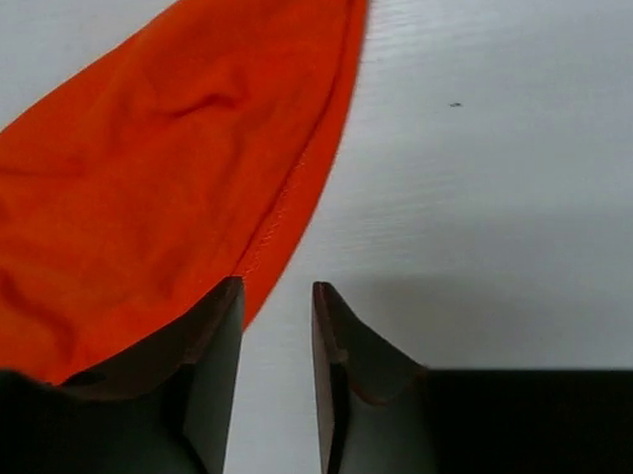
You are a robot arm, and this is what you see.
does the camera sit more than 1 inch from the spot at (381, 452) Yes.
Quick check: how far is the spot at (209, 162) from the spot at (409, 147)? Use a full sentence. Taking depth into account, the spot at (209, 162) and the spot at (409, 147) are 3.6 inches apart.
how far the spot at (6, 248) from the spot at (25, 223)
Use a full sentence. The Euclidean distance from the spot at (6, 248) to the spot at (25, 223) measures 0.8 inches.
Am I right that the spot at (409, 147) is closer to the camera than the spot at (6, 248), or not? Yes.
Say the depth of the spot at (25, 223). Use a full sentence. The spot at (25, 223) is at a depth of 10.1 inches.
